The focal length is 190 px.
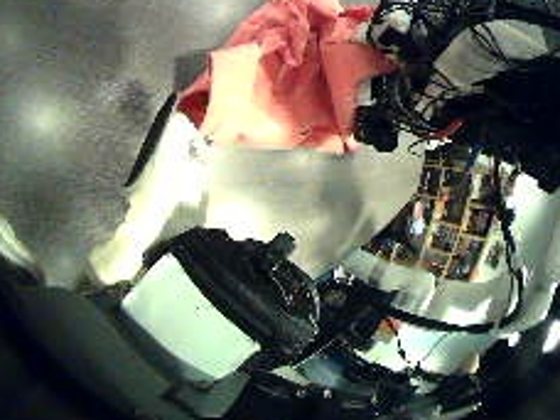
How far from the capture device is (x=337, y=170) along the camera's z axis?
13.35 inches

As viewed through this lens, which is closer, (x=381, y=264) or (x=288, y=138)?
(x=288, y=138)

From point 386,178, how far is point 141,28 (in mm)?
629

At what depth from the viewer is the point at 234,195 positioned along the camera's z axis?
23.1 cm

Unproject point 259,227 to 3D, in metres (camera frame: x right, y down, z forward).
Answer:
(-0.029, 0.025, 0.275)

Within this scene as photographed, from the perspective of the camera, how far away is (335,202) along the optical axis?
37.0 centimetres

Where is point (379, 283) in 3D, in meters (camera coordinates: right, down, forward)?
(0.293, 0.255, 0.558)

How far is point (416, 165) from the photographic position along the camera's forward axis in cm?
73.3

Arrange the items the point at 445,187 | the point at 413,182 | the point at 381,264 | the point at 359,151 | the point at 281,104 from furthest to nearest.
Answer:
the point at 445,187 > the point at 413,182 > the point at 381,264 > the point at 359,151 > the point at 281,104

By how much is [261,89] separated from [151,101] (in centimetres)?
11.3

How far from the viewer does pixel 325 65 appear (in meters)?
0.183

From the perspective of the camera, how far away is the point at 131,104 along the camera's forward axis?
12.4cm

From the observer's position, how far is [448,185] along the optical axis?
1.793 meters

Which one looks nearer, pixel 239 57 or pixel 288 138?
pixel 239 57

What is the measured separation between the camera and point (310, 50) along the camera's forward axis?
0.564 feet

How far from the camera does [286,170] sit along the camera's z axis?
263 millimetres

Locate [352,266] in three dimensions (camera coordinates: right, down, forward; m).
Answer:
(0.233, 0.204, 0.633)

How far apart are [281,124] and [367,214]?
0.399 metres

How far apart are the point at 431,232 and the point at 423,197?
45.2 centimetres

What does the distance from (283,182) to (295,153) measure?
4.6 cm

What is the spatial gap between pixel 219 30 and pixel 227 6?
0.112 feet

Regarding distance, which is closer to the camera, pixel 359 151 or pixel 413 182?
pixel 359 151

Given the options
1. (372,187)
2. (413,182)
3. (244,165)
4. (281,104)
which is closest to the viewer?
(281,104)
